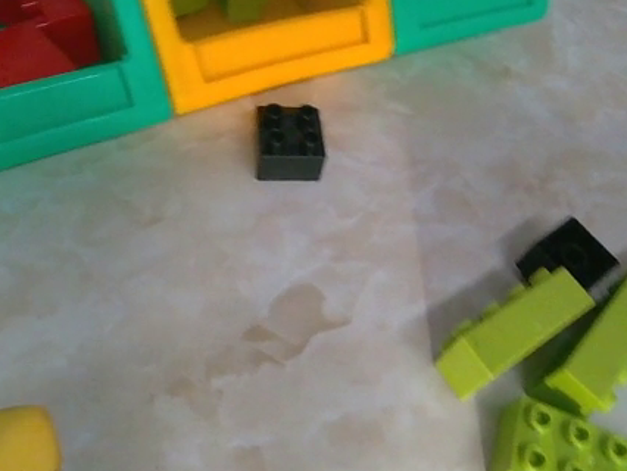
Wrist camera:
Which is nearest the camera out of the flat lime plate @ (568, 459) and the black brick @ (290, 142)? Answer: flat lime plate
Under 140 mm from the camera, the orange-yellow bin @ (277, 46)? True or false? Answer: false
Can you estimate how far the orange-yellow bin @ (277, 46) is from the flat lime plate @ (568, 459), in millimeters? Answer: 215
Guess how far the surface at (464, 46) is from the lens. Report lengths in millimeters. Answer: 364
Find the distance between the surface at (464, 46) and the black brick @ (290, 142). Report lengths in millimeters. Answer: 161
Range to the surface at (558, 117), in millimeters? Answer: 344
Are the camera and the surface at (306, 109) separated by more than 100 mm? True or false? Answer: true
